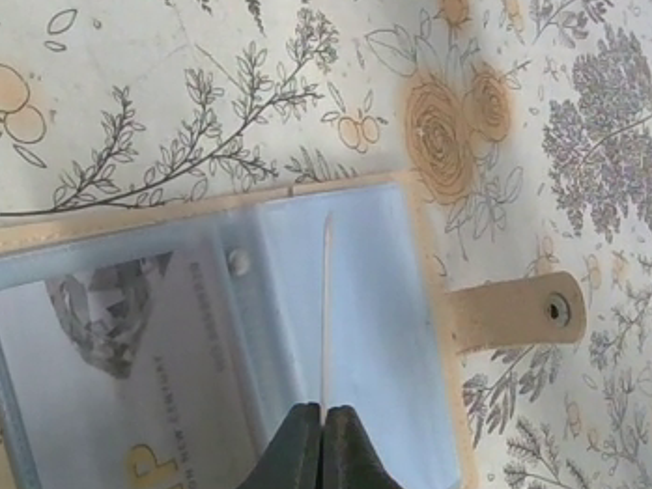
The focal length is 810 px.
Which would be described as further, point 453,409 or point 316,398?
point 453,409

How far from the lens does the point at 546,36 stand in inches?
13.80

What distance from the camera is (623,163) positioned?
393 mm

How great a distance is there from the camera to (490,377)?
0.907 ft

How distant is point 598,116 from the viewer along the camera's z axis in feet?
1.248

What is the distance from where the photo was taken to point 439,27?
11.23 inches

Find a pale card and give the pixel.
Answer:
(124, 392)

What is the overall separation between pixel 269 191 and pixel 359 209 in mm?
31

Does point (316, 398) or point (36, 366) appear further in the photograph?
point (316, 398)

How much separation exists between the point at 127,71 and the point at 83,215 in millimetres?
36

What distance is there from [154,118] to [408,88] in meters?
0.104

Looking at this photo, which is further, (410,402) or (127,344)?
(410,402)

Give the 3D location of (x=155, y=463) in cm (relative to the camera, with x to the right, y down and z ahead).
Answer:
(-3.6, 4.7, 16.9)

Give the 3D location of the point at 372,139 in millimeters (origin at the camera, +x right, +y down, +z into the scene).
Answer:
(14, -31, 247)

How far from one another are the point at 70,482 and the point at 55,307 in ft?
0.114

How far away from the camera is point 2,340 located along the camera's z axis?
0.494 ft

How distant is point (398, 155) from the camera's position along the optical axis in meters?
0.256

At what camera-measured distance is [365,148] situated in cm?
24.3
